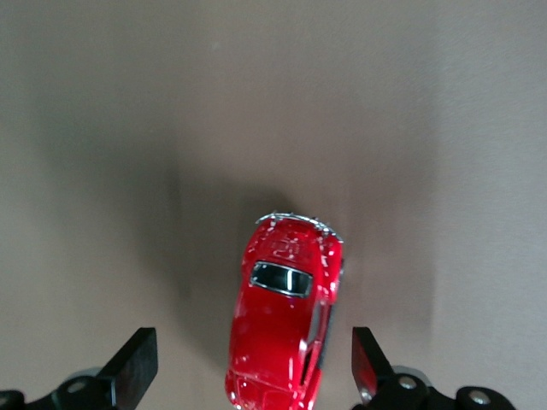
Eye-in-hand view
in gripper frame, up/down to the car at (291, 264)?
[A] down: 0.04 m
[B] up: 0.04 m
[B] up: 0.04 m
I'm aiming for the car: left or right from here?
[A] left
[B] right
[B] right
